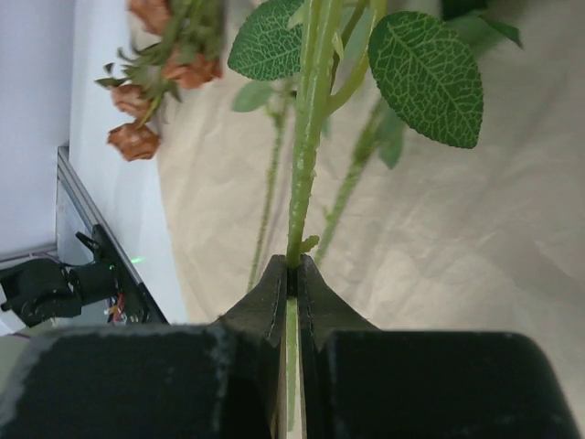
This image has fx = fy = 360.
Input: What's the length of the vector from the point at x=253, y=45 to the point at x=322, y=180? Report lengths in mm.
Output: 137
Input: From where the camera stands, is the point at x=403, y=193 or the point at x=62, y=238 closer?
Output: point at x=403, y=193
Input: How far from the point at x=414, y=282 is the point at x=417, y=366? Report lengths in mm.
Output: 219
Input: Need depth of the point at x=320, y=287 from the camera. Report lengths in mm.
Output: 103
